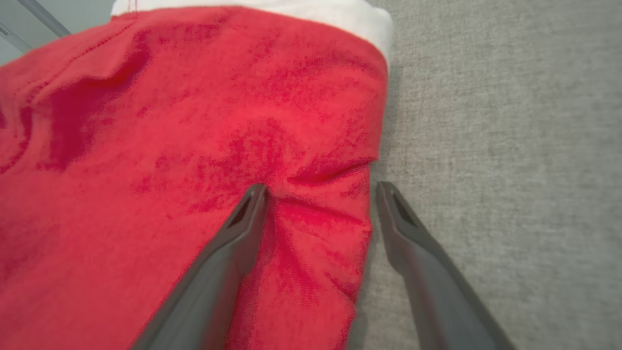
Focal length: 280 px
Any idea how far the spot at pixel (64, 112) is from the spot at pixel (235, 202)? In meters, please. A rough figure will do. 0.08
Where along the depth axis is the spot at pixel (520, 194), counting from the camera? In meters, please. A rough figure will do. 0.08
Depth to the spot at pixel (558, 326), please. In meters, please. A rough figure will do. 0.06
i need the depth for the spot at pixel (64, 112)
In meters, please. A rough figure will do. 0.11
